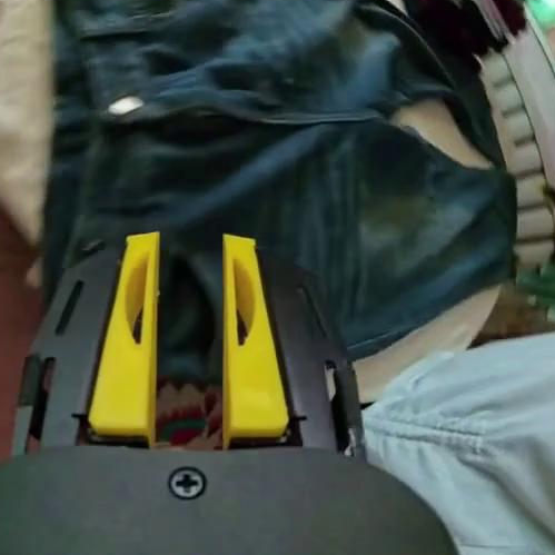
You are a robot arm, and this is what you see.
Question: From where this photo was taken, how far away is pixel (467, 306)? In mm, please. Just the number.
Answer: 552

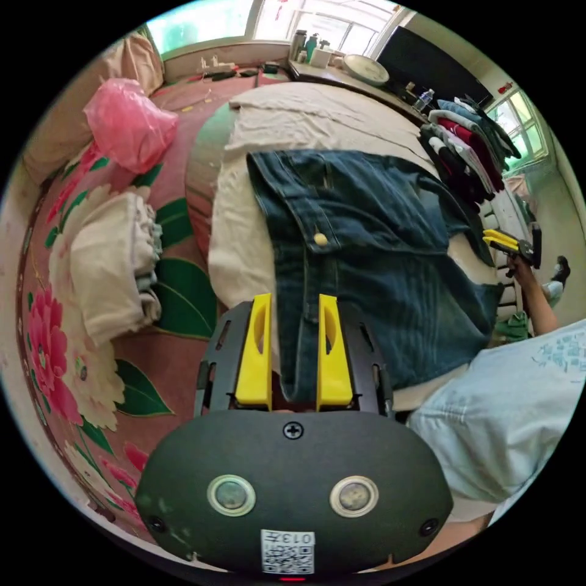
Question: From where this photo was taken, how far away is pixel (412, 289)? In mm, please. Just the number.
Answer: 288

